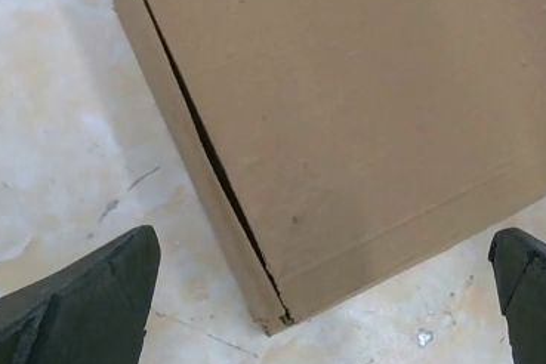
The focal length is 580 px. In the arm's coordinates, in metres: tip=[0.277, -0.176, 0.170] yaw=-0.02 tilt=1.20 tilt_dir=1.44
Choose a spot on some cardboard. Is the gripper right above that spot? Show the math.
Cardboard: pixel (382, 65)
Going straight down, the gripper lands at: (273, 286)
Error right in the image ≈ 0.048 m
Error up in the image ≈ 0.103 m
Image right, in the arm's axes = (cos(yaw), sin(yaw)) = (cos(-0.02), sin(-0.02)) = (1.000, -0.020)
Image up, in the arm's axes = (-sin(yaw), cos(yaw)) = (0.020, 1.000)
Move = error right × image right + error up × image up = 0.048 × (1.000, -0.020) + 0.103 × (0.020, 1.000) = (0.050, 0.102) m
Goal = tip + move = (0.277, -0.176) + (0.050, 0.102) = (0.327, -0.074) m
Distance to move = √(0.050² + 0.102²) = 0.114 m
Lined up (within 0.02 m)? 0.114 ≥ 0.02, so no
